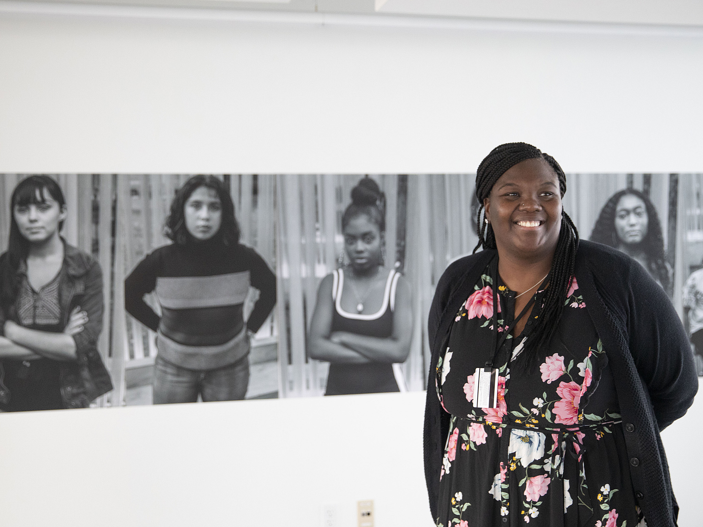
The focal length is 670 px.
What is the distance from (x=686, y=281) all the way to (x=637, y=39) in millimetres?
1153

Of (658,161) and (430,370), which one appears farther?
(658,161)

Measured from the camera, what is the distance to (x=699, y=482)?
3191mm

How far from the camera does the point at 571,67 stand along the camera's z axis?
309 cm

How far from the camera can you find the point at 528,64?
3.05 metres

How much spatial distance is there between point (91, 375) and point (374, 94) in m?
1.70

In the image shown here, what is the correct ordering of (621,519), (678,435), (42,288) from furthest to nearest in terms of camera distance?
(678,435) > (42,288) > (621,519)

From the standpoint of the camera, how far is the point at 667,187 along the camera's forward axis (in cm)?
315

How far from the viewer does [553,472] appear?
4.67 feet

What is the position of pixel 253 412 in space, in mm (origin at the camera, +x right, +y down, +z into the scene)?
(-424, 644, 2882)

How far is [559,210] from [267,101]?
1652 millimetres

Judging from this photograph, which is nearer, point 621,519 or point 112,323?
point 621,519

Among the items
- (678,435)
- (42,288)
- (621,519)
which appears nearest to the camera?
(621,519)

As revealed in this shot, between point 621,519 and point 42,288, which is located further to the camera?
point 42,288

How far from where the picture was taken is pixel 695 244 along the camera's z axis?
3155 millimetres

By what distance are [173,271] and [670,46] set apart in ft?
8.22

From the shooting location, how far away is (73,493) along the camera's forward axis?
2.74 metres

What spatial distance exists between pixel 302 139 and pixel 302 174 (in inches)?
5.9

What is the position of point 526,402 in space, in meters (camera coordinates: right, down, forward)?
(0.38, 0.30, 1.45)

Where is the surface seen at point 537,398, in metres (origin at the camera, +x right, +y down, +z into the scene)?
(0.40, 0.29, 1.45)

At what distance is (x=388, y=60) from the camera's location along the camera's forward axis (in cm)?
295

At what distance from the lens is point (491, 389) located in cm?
150

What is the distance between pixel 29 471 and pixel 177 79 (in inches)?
68.3
